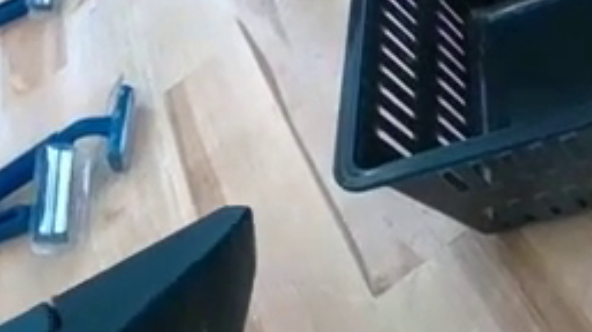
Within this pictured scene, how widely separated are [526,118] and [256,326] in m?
0.10

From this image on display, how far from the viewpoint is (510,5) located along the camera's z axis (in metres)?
0.23

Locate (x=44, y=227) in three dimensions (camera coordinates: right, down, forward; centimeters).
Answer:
(-9.1, 2.2, 30.2)

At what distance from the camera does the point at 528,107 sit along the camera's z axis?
212 millimetres

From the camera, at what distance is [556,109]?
20.5 cm

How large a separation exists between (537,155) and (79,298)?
10.0cm

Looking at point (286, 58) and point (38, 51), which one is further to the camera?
point (38, 51)

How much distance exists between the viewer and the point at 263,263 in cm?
24.4

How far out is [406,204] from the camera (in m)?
0.22

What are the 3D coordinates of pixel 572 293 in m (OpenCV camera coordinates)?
(0.067, 0.031, 0.176)

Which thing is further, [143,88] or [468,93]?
[143,88]

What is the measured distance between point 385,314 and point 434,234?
0.03 meters

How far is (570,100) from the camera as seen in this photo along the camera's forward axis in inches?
8.01

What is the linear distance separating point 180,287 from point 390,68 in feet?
0.38

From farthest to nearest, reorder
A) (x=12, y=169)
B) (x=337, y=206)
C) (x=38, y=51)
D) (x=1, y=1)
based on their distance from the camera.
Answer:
(x=1, y=1), (x=38, y=51), (x=12, y=169), (x=337, y=206)

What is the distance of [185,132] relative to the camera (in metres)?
0.31

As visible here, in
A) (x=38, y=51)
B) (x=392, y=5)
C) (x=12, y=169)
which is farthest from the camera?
(x=38, y=51)

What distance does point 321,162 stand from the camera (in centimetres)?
25.4

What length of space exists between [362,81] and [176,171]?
0.454 ft

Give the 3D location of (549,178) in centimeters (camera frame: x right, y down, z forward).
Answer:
(5.7, 0.3, 16.2)

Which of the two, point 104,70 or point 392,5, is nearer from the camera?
point 392,5

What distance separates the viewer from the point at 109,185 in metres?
0.32
